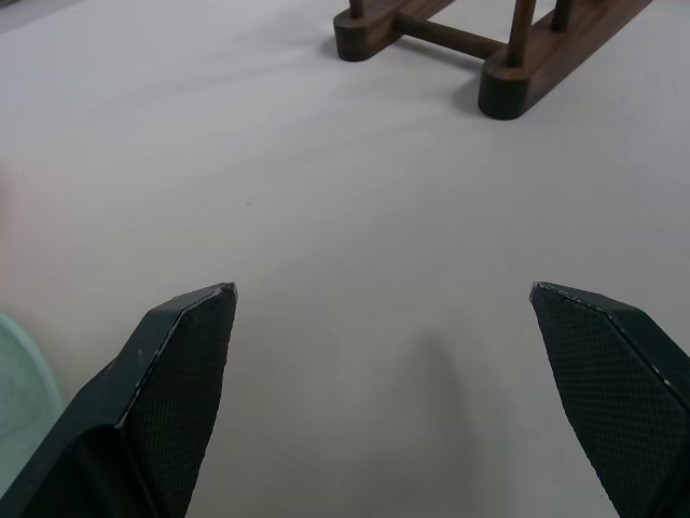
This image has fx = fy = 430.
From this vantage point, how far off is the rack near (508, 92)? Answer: 18.6 centimeters.
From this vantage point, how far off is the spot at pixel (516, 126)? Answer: 18.9 centimeters.
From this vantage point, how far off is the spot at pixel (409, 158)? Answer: 18.6 centimeters.
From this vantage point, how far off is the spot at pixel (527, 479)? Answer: 9.7 centimeters.
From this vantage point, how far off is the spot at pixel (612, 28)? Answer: 21.7 centimeters.
